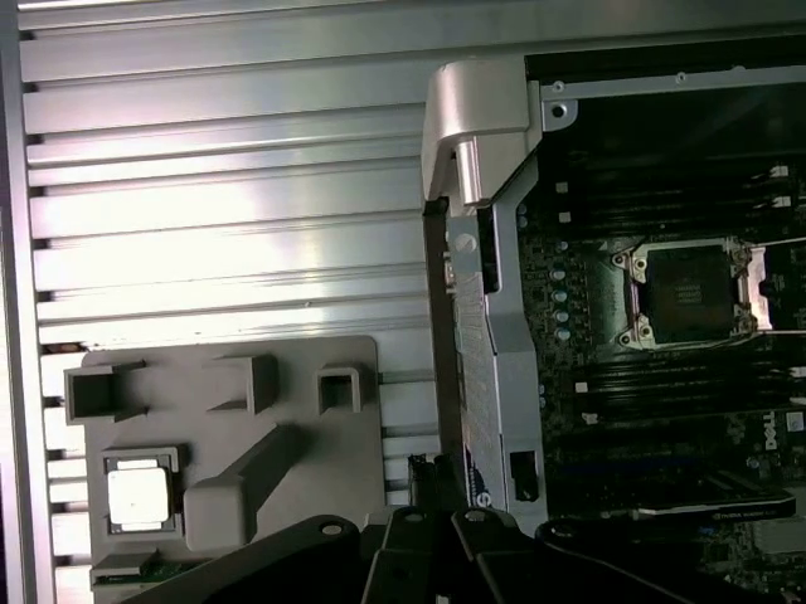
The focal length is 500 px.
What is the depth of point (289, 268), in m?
0.368
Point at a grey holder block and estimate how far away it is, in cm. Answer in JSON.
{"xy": [93, 393], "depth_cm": 34.5}
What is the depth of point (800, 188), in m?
0.346
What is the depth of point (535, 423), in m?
0.197
